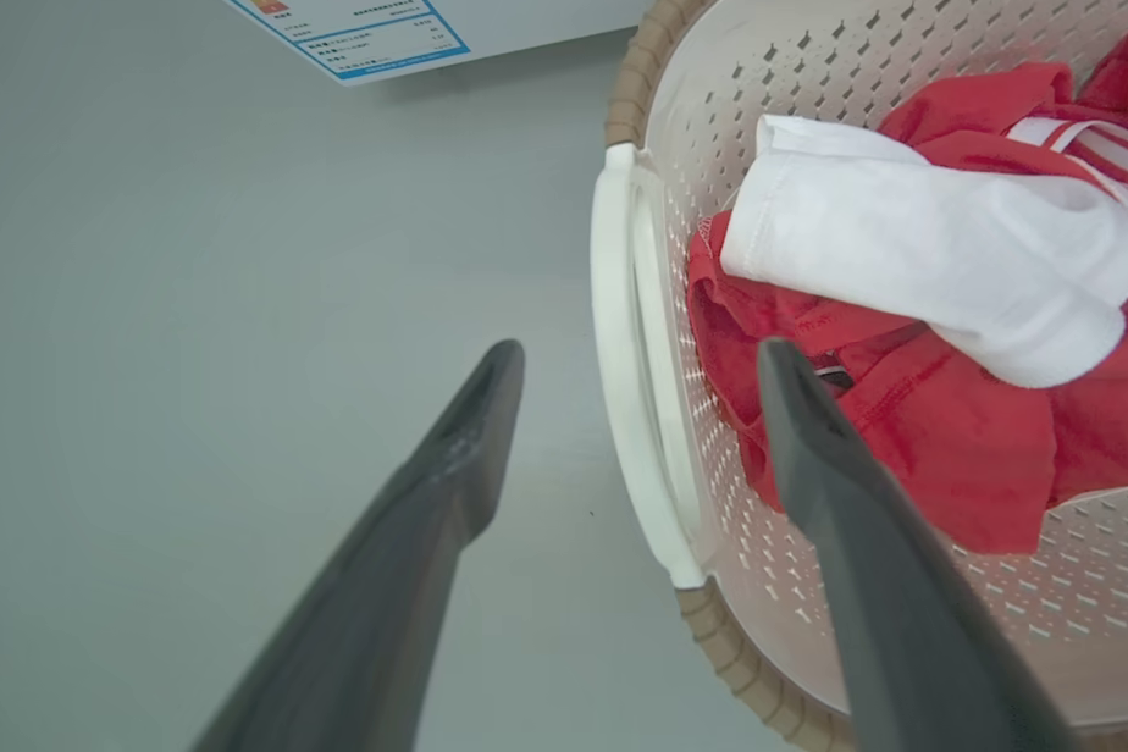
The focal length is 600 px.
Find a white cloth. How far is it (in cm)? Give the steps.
Location: (999, 255)
Edge pixels: (740, 191), (1120, 303)
Span in pixels = √((1120 − 740)² + (303 − 191)²) = 396 px
Physical span ≈ 12.8 cm
Depth = focal length × physical span / span in pixels = 600 × 12.8 / 396 = 19.4 cm
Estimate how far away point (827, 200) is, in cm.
21.2
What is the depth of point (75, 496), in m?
0.336
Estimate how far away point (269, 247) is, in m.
0.338
